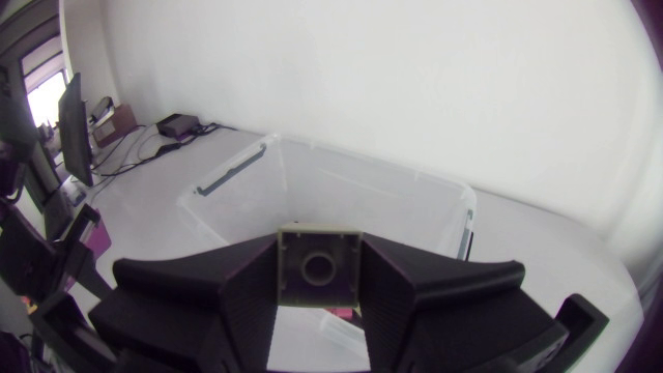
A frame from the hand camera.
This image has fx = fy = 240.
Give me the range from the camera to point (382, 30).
The camera depth at point (382, 30) is 15.5 inches.
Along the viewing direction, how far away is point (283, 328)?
From the lens, point (283, 328) is about 10.6 inches away.
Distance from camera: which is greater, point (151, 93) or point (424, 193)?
Of the pair point (151, 93) and point (424, 193), the one farther out is point (151, 93).
